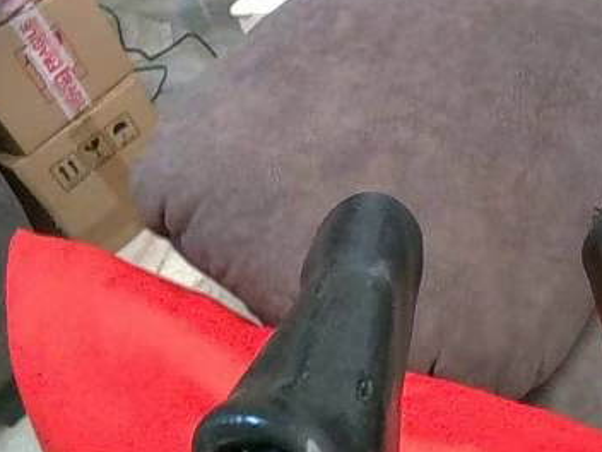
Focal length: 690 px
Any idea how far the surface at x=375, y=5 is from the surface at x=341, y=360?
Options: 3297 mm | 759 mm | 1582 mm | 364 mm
364 mm
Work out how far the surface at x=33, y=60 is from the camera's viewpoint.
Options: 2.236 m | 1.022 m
1.022 m
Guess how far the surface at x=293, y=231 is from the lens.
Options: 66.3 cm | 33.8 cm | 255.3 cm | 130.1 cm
33.8 cm
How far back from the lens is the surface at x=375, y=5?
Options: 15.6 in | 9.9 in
15.6 in
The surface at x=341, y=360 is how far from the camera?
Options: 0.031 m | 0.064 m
0.064 m
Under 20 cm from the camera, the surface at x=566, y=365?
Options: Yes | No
No
